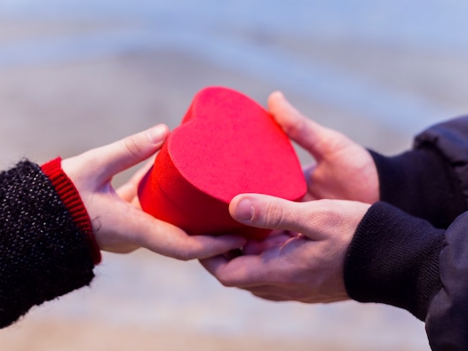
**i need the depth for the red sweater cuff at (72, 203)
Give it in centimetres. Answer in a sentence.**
The red sweater cuff at (72, 203) lies at roughly 78.9 cm from the camera.

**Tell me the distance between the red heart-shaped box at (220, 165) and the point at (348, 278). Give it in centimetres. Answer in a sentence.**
Going straight from the red heart-shaped box at (220, 165) to the point at (348, 278) covers 14.5 cm.

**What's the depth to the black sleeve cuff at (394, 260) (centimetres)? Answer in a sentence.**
The black sleeve cuff at (394, 260) appears at a camera distance of 77.5 cm.

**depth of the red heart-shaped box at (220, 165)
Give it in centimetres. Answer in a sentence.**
From the lens, the red heart-shaped box at (220, 165) is about 78.7 cm away.

